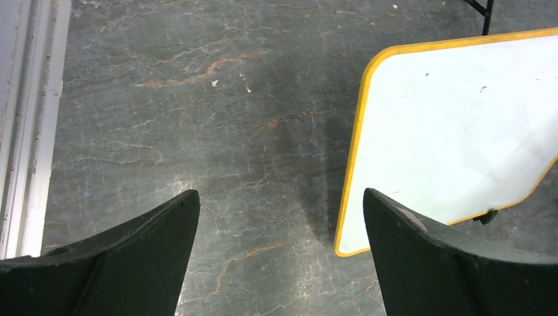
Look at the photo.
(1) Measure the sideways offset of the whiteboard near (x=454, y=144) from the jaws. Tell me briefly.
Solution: Roughly 0.192 m to the right.
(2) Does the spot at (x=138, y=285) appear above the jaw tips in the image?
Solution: No.
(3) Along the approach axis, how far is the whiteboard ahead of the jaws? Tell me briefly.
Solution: Roughly 0.129 m.
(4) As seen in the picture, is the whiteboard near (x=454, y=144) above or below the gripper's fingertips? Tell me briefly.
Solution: The whiteboard near (x=454, y=144) appears above the gripper's fingertips in the picture.
